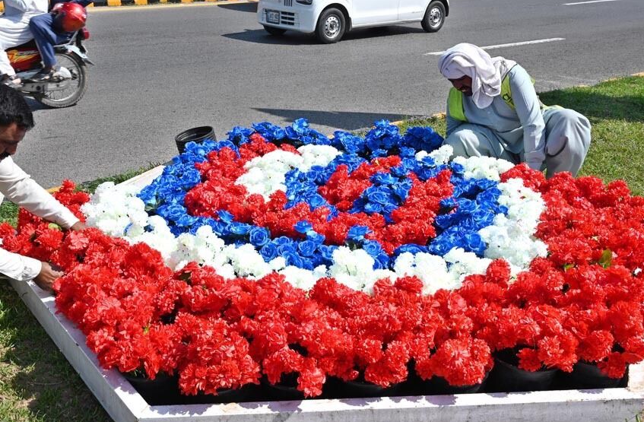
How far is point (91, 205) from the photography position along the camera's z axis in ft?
14.1

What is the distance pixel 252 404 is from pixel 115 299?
0.79 metres

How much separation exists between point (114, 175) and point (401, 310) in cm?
344

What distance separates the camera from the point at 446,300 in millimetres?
3360

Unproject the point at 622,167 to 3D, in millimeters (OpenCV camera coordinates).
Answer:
(2505, -362, 6394)

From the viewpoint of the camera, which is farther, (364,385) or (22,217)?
(22,217)

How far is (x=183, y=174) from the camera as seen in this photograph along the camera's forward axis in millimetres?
4907

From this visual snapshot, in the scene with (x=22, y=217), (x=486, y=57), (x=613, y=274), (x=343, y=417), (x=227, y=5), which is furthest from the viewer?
(x=227, y=5)

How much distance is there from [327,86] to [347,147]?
12.9ft

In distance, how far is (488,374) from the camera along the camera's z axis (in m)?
3.26

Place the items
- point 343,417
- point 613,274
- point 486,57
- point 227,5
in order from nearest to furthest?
point 343,417, point 613,274, point 486,57, point 227,5

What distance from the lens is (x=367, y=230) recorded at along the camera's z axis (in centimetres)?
416

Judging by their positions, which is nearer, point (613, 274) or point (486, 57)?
point (613, 274)

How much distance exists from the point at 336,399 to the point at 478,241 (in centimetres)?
135

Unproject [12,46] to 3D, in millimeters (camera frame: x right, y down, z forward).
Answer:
(-3032, -1617, 7312)

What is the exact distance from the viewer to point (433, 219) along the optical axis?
440 centimetres

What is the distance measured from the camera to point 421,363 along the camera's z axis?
3.07m

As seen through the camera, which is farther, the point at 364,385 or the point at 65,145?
the point at 65,145

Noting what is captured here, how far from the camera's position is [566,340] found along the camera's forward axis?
313 cm

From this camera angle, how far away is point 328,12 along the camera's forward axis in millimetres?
12537

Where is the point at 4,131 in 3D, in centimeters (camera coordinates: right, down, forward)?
(-143, -36, 336)

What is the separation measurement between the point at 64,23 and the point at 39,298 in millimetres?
4594

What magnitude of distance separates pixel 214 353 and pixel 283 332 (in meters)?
0.29
